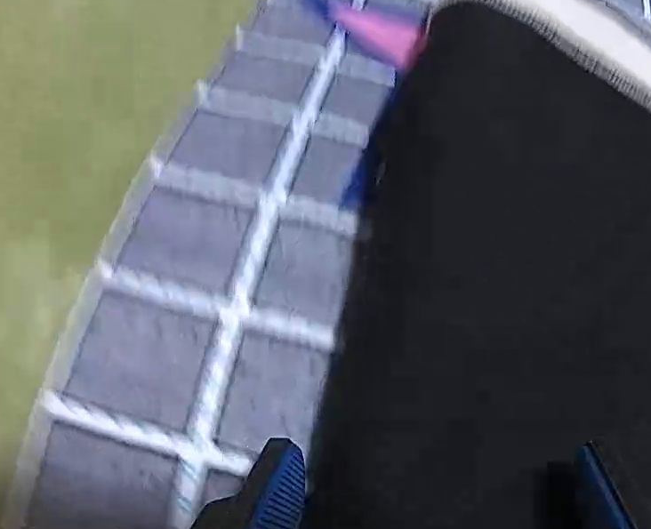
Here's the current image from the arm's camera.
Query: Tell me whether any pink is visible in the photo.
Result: Yes, there is a patch of pink near the top.
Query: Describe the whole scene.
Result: A large, plain black item fills the right side, beside a grey material with a white grid pattern. A pink and blue shape shows near the top, and a blurry greenish surface is at the left. Two dark gripper fingertips with blue parts poke in from the bottom edge.
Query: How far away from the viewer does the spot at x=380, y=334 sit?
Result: 141mm.
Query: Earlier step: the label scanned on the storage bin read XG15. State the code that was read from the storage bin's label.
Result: The storage bin's label read XG15.
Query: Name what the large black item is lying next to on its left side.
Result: It is next to a grey surface patterned with white grid lines.
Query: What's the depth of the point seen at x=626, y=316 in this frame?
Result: 151mm.
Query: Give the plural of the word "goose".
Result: The plural of "goose" is "geese".
